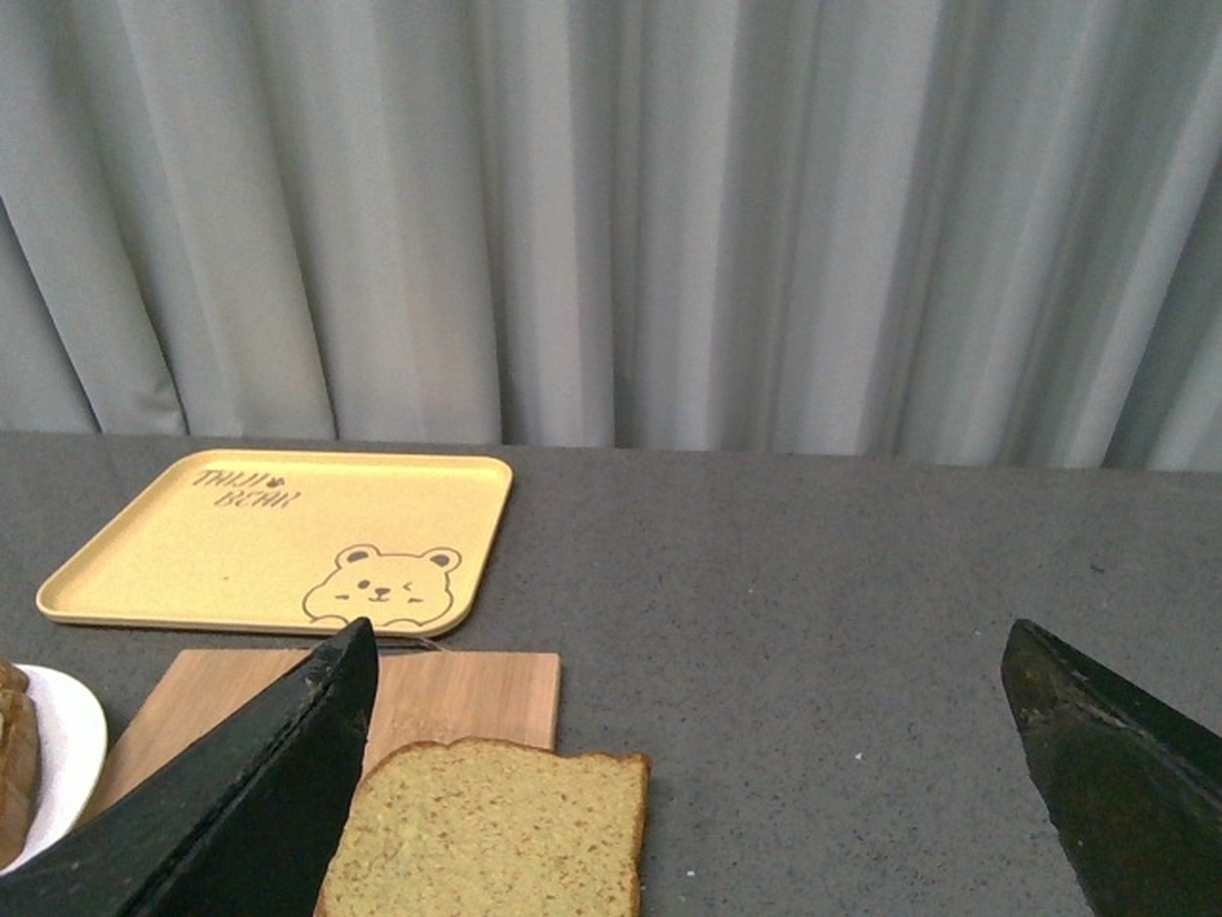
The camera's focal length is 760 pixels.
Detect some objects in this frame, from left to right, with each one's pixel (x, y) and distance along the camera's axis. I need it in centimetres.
1. white plate: [71, 721], 40.8 cm
2. yellow tray: [226, 539], 59.8 cm
3. brown wooden cutting board: [440, 696], 44.1 cm
4. bread slice: [464, 828], 35.0 cm
5. gray curtain: [955, 232], 65.5 cm

